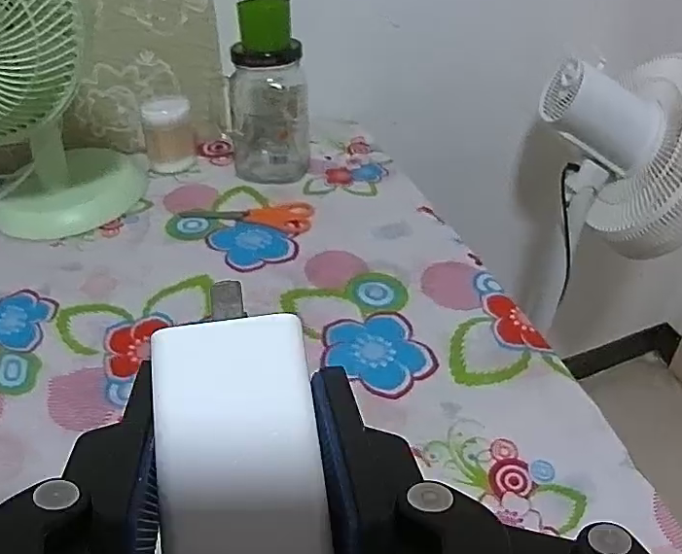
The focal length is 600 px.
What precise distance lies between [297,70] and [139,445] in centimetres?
52.6

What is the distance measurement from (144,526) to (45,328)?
40.4cm

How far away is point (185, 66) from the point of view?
2.135 feet

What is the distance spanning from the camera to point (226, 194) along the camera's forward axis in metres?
0.596

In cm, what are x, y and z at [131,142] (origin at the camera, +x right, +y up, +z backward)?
(-25.1, 16.3, -68.1)

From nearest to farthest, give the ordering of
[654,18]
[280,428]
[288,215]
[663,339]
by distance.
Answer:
[280,428] < [288,215] < [654,18] < [663,339]

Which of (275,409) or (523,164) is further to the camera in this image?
(523,164)

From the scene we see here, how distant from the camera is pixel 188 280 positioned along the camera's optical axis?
0.482 m

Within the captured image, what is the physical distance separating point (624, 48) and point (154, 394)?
0.973 m

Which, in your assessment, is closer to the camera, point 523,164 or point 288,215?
point 288,215

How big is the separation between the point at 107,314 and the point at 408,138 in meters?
0.507

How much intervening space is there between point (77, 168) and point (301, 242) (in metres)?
0.275

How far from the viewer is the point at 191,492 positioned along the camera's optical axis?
85mm

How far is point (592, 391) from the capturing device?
4.391ft

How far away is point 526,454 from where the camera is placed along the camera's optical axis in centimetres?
34.7

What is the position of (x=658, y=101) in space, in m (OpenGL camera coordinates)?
(0.435, 0.221, -0.700)

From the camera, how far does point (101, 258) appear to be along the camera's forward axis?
50.5 cm

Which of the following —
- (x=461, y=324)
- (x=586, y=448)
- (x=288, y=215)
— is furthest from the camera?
(x=288, y=215)

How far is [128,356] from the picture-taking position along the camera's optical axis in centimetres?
40.8

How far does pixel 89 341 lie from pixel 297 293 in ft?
0.542

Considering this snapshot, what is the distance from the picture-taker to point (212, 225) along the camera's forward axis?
550 millimetres

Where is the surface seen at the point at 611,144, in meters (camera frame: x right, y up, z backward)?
(0.351, 0.160, -0.699)

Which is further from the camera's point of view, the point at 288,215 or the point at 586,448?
the point at 288,215
